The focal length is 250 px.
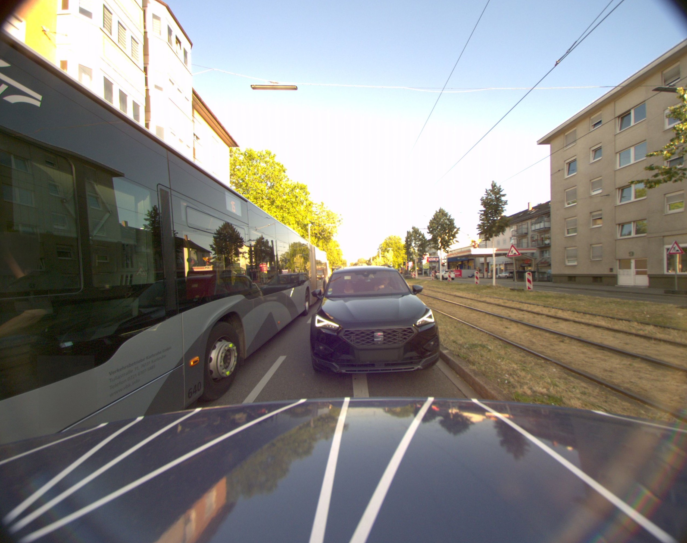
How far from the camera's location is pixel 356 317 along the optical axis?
3427 millimetres

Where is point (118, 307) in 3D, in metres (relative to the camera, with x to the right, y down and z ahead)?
(-1.69, 0.27, 1.88)

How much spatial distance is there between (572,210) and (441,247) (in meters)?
11.5

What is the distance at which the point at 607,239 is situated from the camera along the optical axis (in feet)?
62.9

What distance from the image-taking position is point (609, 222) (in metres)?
19.0

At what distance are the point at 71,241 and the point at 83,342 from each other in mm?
700

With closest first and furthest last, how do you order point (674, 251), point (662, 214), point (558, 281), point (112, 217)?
point (112, 217), point (674, 251), point (662, 214), point (558, 281)

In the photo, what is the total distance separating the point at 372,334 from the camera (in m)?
2.92

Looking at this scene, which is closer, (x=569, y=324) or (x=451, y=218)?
(x=569, y=324)

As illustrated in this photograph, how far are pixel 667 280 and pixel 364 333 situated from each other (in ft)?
79.3

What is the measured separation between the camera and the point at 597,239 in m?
19.9

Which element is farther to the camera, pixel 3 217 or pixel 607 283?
pixel 607 283

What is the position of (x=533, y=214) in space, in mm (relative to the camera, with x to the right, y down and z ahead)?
(37448, -11284, 48259)

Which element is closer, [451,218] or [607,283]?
[607,283]

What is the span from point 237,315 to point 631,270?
26621 mm

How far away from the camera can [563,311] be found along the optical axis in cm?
907

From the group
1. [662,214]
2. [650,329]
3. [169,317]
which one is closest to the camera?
[169,317]

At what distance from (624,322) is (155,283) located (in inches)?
432

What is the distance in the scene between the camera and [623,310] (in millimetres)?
8431

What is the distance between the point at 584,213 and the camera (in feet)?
68.9

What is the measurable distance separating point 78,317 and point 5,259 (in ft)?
2.05

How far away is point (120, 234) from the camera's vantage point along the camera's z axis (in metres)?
1.92

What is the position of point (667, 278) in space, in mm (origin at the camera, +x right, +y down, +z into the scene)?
(20932, 497, 15630)
